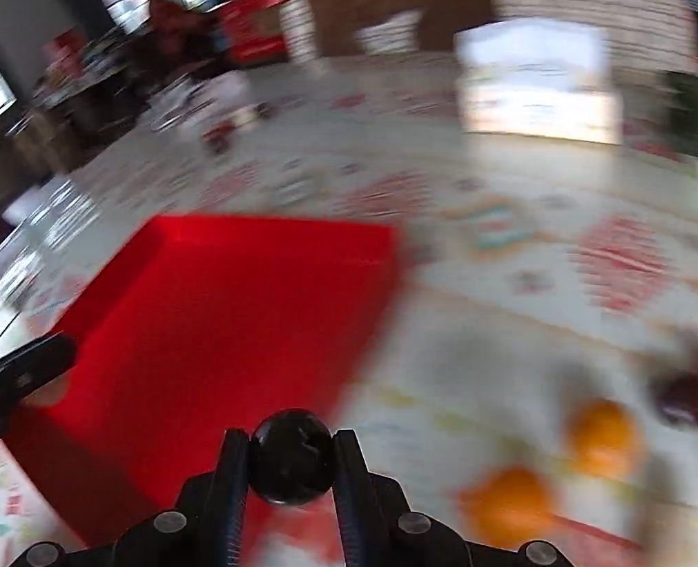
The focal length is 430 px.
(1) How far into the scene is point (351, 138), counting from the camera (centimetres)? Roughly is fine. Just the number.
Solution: 43
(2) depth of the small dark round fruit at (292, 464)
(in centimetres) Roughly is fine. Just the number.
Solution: 10
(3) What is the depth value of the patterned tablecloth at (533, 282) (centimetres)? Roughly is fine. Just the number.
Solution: 24
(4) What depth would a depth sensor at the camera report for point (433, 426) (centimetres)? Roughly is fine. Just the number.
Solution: 19
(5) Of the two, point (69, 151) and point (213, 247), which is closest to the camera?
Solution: point (213, 247)
